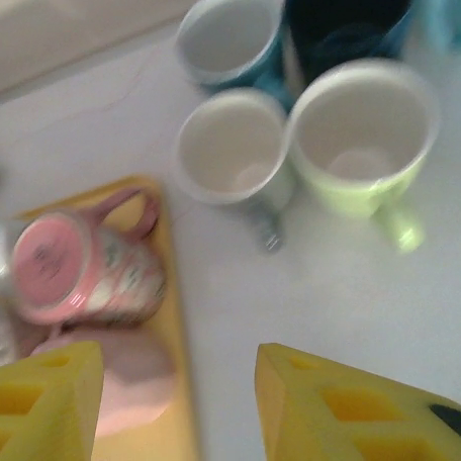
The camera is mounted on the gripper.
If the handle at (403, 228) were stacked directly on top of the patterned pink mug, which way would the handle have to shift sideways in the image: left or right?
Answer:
Left.
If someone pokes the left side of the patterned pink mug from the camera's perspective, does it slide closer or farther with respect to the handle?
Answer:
Closer.
